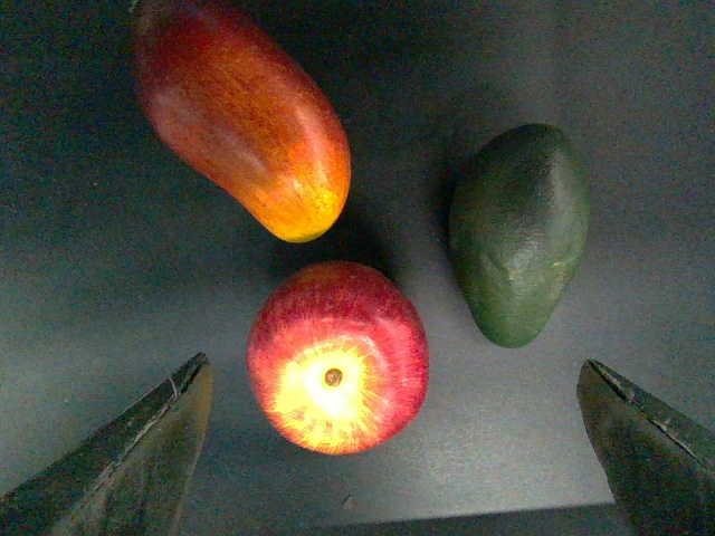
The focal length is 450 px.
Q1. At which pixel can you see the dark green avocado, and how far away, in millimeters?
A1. (x=520, y=235), 171 millimeters

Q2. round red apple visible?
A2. yes

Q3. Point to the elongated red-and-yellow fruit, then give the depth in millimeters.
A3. (x=247, y=112), 171 millimeters

